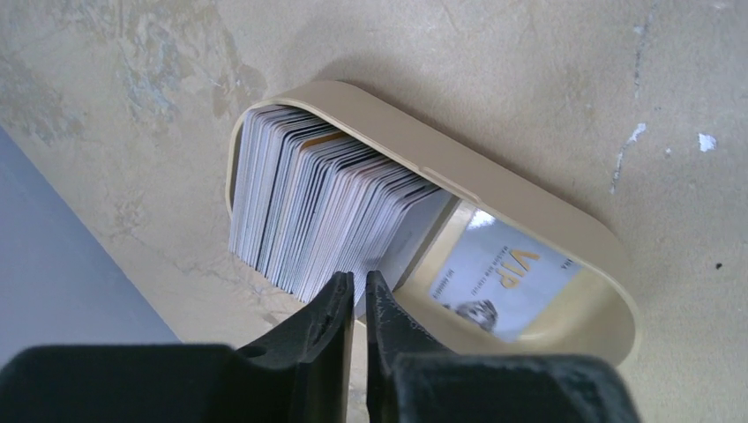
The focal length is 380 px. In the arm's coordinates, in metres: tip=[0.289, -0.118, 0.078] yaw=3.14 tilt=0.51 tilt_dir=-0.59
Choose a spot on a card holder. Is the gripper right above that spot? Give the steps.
Card holder: pixel (585, 323)
Spot straight below the gripper: (417, 203)
Offset right in the image: about 0.091 m
Offset up in the image: about -0.041 m
Image right, in the arm's axes = (cos(yaw), sin(yaw)) = (cos(3.14), sin(3.14)) = (-1.000, 0.002)
Image up, in the arm's axes = (-sin(yaw), cos(yaw)) = (-0.002, -1.000)
Move = offset right * image right + offset up * image up = 0.091 * (-1.000, 0.002) + (-0.041) * (-0.002, -1.000) = (-0.091, 0.041) m
Goal = tip + move = (0.289, -0.118) + (-0.091, 0.041) = (0.198, -0.077) m
Distance to move = sqrt((-0.091)^2 + 0.041^2) = 0.100 m
Lined up (within 0.02 m)? 0.100 >= 0.02, so no
